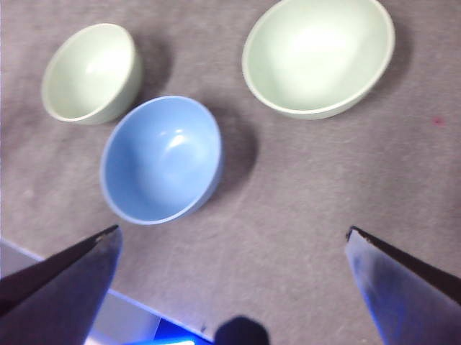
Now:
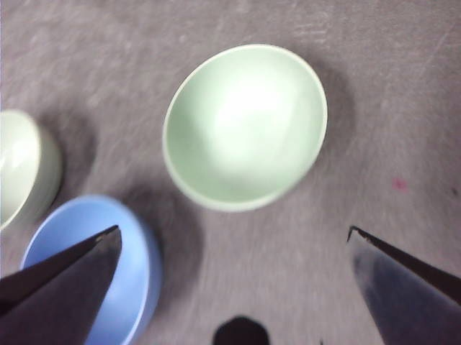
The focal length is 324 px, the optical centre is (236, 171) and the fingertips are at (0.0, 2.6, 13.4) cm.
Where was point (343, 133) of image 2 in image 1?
[397, 76]
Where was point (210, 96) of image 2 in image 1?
[285, 32]
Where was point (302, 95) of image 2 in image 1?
[369, 37]
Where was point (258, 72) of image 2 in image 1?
[331, 14]
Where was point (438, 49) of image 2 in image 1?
out of view
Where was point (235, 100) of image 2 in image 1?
[304, 39]
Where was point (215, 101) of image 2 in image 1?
[287, 37]
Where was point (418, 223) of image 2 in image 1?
[449, 151]
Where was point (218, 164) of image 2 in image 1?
[283, 89]
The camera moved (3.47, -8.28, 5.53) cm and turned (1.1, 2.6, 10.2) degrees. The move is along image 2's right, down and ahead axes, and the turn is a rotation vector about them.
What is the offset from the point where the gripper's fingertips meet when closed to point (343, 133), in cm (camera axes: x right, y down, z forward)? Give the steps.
Match in image 1: (397, 76)
Lens distortion: small
Corrected for the turn = (397, 76) rotated by (-1.1, -2.6, -10.2) degrees = (360, 60)
Parallax in y = 60 - 133 = -73 px
Pixels from centre = 60 - 171 = -111 px
Depth = (focal length * move down - pixels from centre * move ahead) / parallax = (324 * (-8.28) - (-111) * 5.53) / (-73) = (-2682.72 - (-613.83)) / (-73) = -2068.89 / (-73) = 28.3 cm
Right of the camera = (x - centre x) * depth / focal length = (343 - 236) * 28.3 / 324 = 9.3 cm
Down from the camera = (y - centre y) * depth / focal length = (133 - 171) * 28.3 / 324 = -3.3 cm
From the fingertips = (right, down, depth) - fingertips = (9.3, -3.3, 28.3) - (0.0, 2.6, 13.4) = (9.3, -5.9, 14.9) cm
Between the fingers? no
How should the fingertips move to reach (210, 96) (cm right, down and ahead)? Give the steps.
Match in image 1: (285, 32)
Lens distortion: small
Corrected for the turn = (285, 32) rotated by (-1.1, -2.6, -10.2) degrees = (245, 35)
Parallax in y = 35 - 96 = -61 px
Pixels from centre = 35 - 171 = -136 px
Depth = (focal length * move down - pixels from centre * move ahead) / parallax = (324 * (-8.28) - (-136) * 5.53) / (-61) = (-2682.72 - (-752.08)) / (-61) = -1930.64 / (-61) = 31.6 cm
Right of the camera = (x - centre x) * depth / focal length = (210 - 236) * 31.6 / 324 = -2.5 cm
Down from the camera = (y - centre y) * depth / focal length = (96 - 171) * 31.6 / 324 = -7.3 cm
From the fingertips = (right, down, depth) - fingertips = (-2.5, -7.3, 31.6) - (0.0, 2.6, 13.4) = (-2.5, -9.9, 18.2) cm
Between the fingers? no
